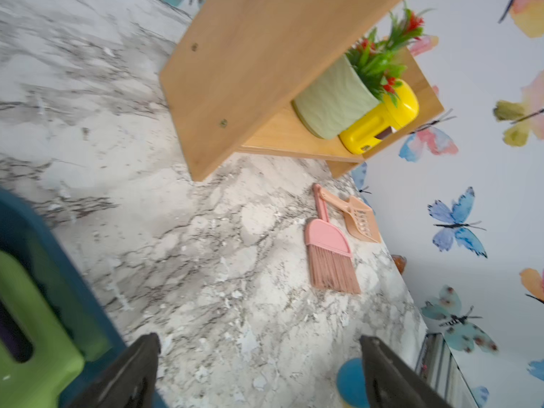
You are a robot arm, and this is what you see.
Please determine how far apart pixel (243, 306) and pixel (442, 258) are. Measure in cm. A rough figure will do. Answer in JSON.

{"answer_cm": 55}

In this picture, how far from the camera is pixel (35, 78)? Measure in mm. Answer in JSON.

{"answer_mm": 206}

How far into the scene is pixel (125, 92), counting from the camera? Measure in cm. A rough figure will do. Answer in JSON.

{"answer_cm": 27}

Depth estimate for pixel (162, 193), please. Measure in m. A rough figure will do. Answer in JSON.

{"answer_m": 0.25}

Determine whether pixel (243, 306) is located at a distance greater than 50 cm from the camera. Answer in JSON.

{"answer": false}

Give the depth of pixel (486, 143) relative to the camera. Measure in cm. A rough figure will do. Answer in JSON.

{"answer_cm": 53}

